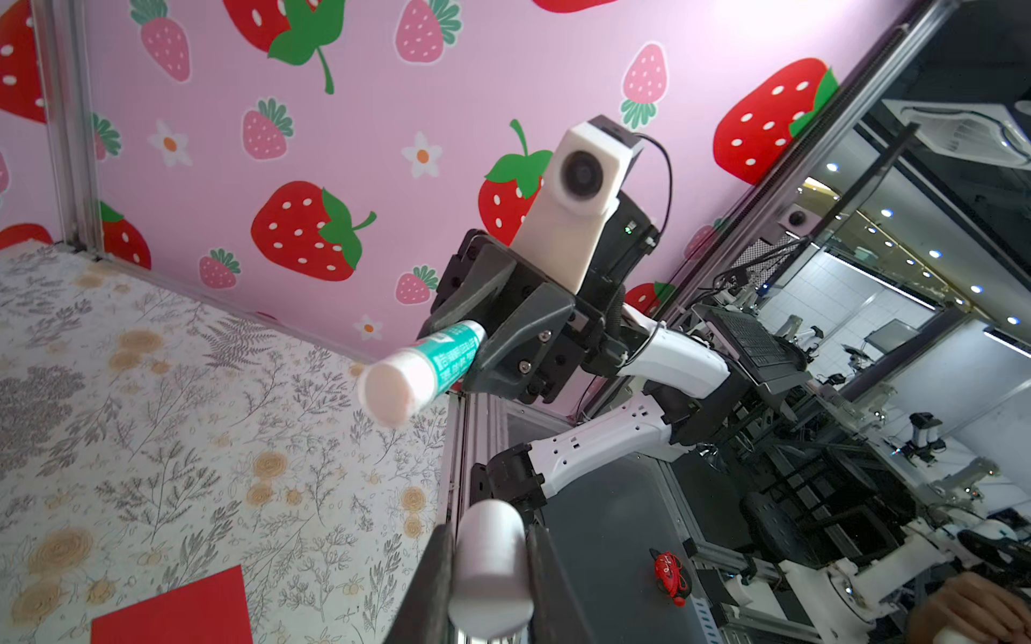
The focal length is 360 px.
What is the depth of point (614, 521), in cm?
69.2
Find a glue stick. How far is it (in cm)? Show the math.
Position in the image: (403, 383)
Opposite edges: (408, 347), (441, 392)
Apparent size = sqrt((441 - 408)^2 + (392 - 347)^2) = 56 px
Actual size: about 1.8 cm
Depth = focal length * actual size / apparent size = 360 * 1.8 / 56 = 11.6 cm
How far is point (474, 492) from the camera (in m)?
0.586
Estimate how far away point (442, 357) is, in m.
0.127
